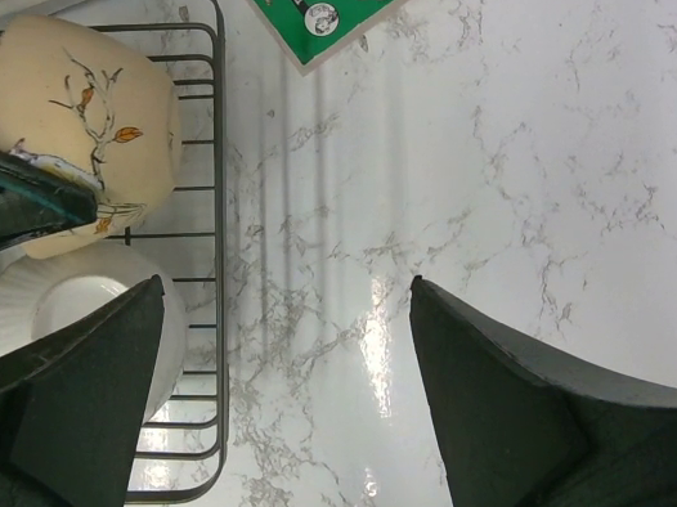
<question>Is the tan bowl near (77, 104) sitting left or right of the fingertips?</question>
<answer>Left</answer>
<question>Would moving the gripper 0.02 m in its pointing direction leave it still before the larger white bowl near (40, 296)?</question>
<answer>Yes</answer>
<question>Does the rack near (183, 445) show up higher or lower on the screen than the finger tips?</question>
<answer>Lower</answer>
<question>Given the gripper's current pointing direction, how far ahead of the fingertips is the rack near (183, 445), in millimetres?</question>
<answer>26 mm</answer>
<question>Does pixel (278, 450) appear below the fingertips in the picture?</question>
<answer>Yes</answer>
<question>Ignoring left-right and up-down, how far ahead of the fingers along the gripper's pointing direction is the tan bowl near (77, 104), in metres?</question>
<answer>0.090 m</answer>
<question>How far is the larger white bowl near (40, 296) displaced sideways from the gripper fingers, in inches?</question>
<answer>4.7 in left</answer>
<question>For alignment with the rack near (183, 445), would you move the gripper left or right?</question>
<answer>Left</answer>
